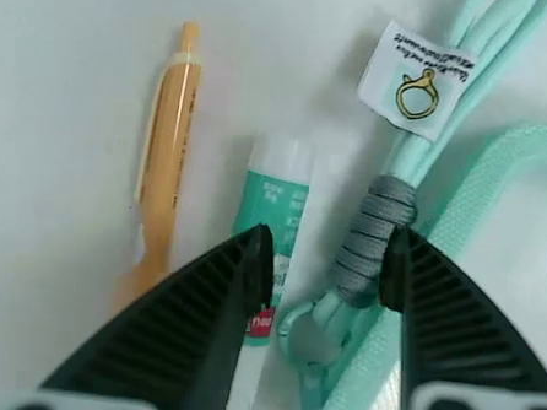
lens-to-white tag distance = 18.7 centimetres
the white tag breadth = 3.3 centimetres
